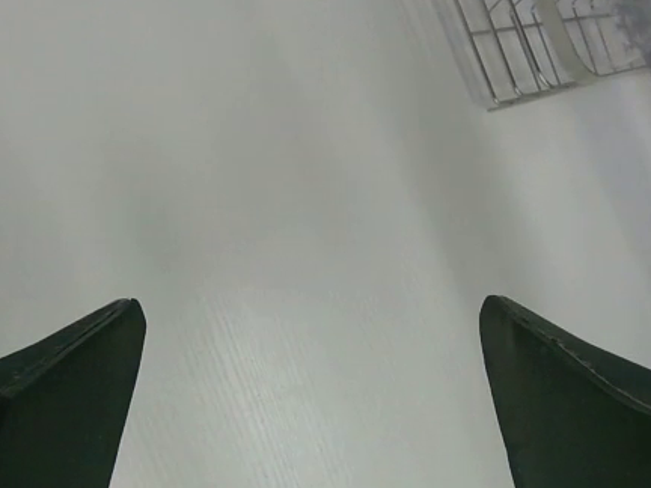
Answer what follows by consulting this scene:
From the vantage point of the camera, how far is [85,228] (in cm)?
33.3

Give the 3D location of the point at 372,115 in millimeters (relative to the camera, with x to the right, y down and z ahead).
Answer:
(36, -98, 449)

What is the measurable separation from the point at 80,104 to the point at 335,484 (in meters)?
0.28

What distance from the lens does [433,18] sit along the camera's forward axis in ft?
1.65

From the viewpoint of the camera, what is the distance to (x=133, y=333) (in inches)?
5.60

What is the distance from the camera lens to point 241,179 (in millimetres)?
386

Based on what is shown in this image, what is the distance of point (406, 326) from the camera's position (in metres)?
0.42

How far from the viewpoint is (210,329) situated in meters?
0.36

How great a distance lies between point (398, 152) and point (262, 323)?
173 mm

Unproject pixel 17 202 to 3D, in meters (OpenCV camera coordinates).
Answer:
(-0.171, -0.023, 0.319)

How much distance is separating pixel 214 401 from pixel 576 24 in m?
0.51

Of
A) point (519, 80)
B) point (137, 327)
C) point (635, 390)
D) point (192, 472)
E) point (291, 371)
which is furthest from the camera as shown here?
point (519, 80)

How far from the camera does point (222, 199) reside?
37.7 centimetres

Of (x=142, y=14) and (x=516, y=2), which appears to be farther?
(x=516, y=2)

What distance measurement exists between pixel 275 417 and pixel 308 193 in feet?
0.49

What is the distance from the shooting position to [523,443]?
0.12 m

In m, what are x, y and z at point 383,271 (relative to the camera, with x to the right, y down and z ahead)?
(0.041, 0.020, 0.425)

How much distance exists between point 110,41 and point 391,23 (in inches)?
8.93

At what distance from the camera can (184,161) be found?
37.0 centimetres

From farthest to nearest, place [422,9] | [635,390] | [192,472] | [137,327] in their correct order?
[422,9], [192,472], [137,327], [635,390]

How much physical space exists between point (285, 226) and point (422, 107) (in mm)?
164

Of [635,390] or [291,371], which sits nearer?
[635,390]
